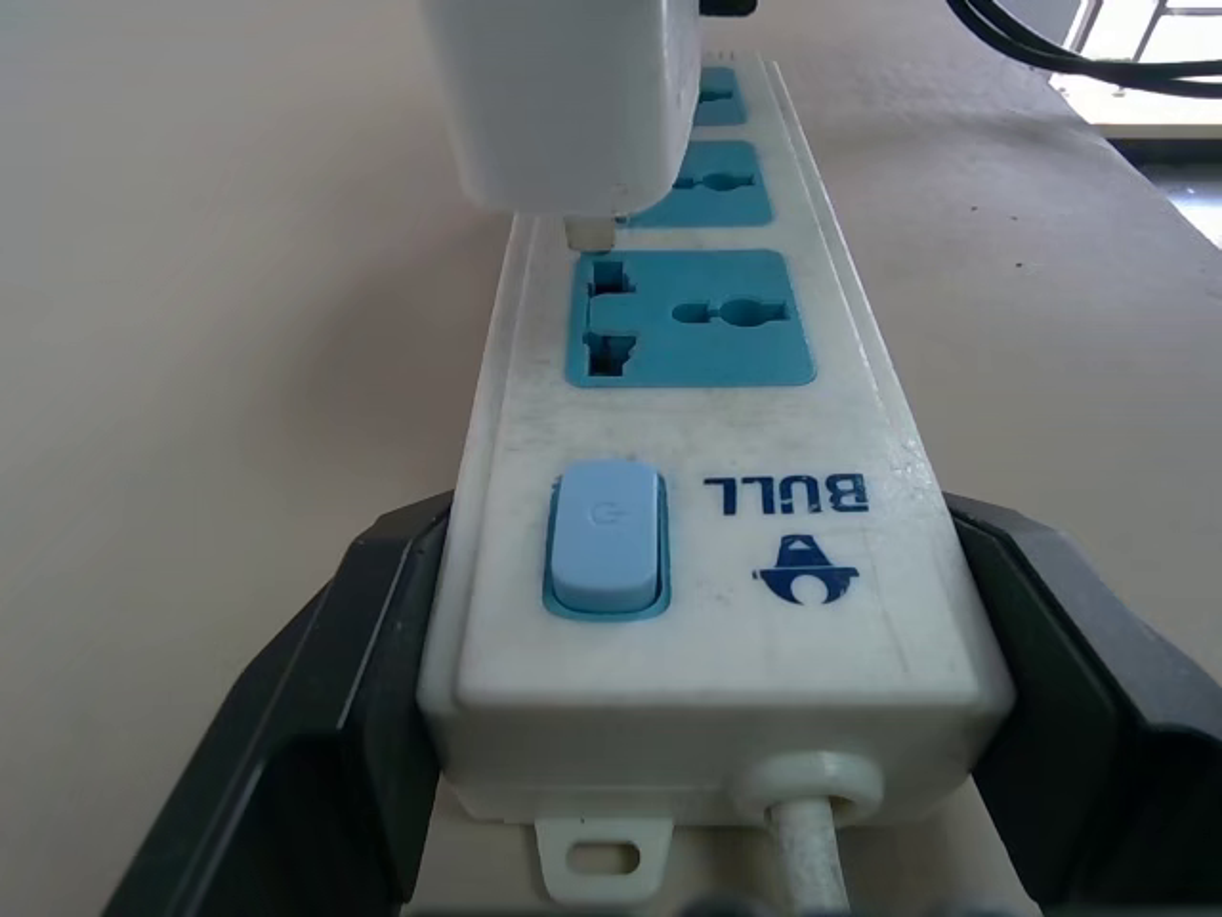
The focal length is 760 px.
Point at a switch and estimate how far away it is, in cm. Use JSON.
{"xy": [604, 562], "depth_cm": 7.7}
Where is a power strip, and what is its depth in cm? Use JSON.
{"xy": [816, 658], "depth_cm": 7.3}
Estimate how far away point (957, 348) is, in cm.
15.6
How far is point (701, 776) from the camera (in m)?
0.081
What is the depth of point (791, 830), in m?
0.075
